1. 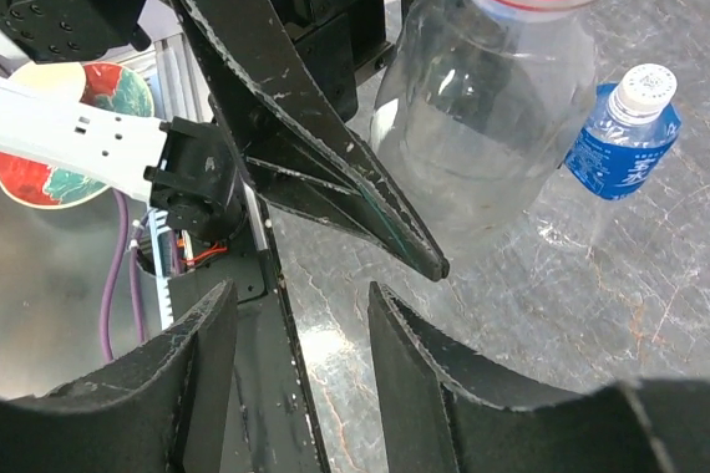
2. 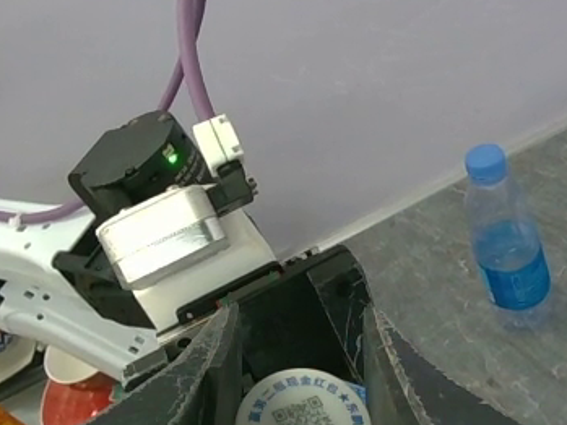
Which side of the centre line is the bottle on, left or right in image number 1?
right
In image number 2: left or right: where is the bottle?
right
